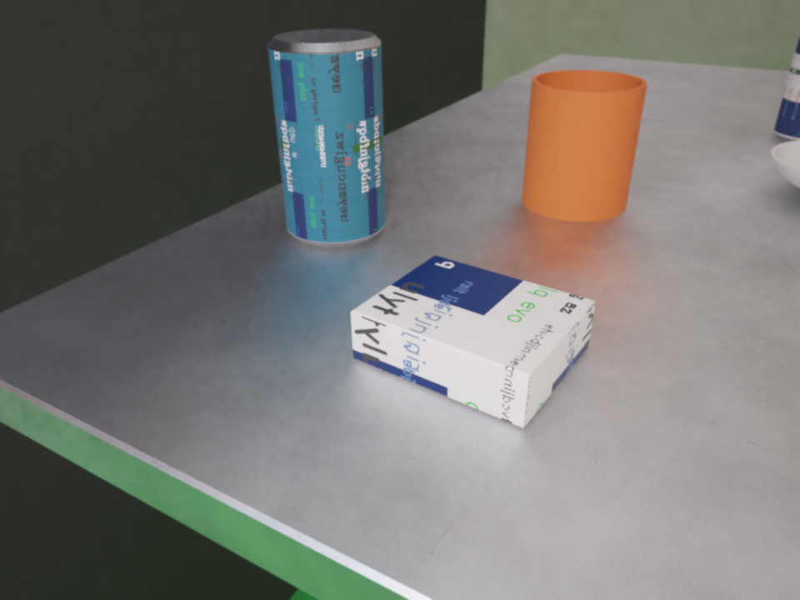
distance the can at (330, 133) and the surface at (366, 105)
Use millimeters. about 27 millimeters
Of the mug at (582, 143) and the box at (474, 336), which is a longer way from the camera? the mug
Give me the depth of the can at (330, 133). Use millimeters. about 376 millimeters
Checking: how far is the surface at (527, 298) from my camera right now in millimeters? about 301 millimeters
